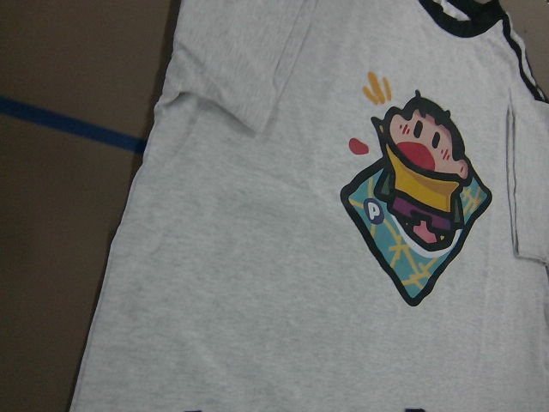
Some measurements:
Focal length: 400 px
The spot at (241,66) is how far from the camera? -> I'd estimate 0.302 metres.
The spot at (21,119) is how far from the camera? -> I'd estimate 0.225 metres.
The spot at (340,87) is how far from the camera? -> I'd estimate 0.352 metres.
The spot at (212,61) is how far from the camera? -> I'd estimate 0.289 metres.
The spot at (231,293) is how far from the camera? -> I'd estimate 0.280 metres.
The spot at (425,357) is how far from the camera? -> I'd estimate 0.371 metres.
